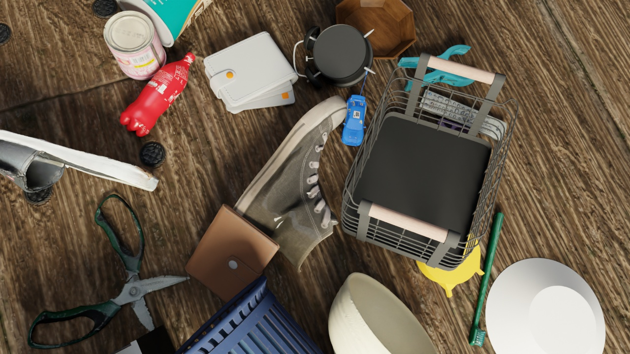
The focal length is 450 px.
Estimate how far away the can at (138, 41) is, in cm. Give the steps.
Endpoints: (117, 12), (150, 78)
True span ≈ 10.3 cm
Apparent span = √((150 − 117)² + (78 − 12)²) = 74 px
Distance from the camera = focal length × true span / apparent span = 450 × 10.3 / 74 = 62.6 cm
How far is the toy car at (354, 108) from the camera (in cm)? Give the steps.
Endpoints: (365, 71), (354, 146)
True span ≈ 11.0 cm
Apparent span = √((365 − 354)² + (146 − 71)²) = 76 px
Distance from the camera = focal length × true span / apparent span = 450 × 11.0 / 76 = 65.1 cm
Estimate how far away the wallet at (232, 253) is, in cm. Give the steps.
Endpoints: (253, 225), (205, 286)
True span ≈ 9.6 cm
Apparent span = √((253 − 205)² + (286 − 225)²) = 78 px
Distance from the camera = focal length × true span / apparent span = 450 × 9.6 / 78 = 55.4 cm
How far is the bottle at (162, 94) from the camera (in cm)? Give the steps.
Endpoints: (193, 54), (128, 131)
True span ≈ 14.1 cm
Apparent span = √((193 − 128)² + (131 − 54)²) = 101 px
Distance from the camera = focal length × true span / apparent span = 450 × 14.1 / 101 = 62.8 cm
